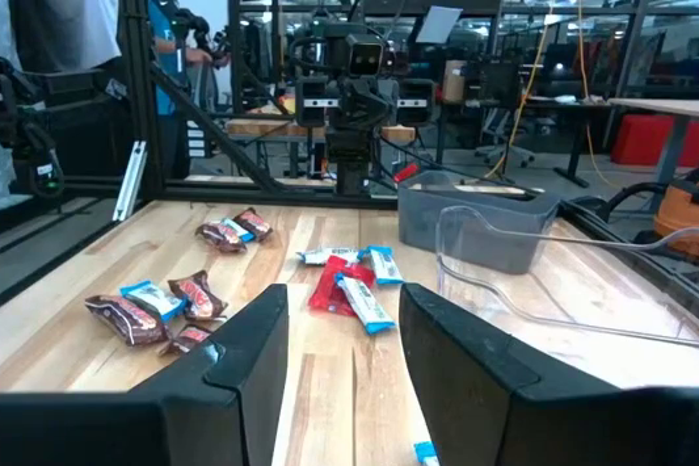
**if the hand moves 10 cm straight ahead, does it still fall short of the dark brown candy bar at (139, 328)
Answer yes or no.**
yes

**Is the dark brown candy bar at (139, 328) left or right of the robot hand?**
To bring the tool in line with the dark brown candy bar at (139, 328), nudge it left.

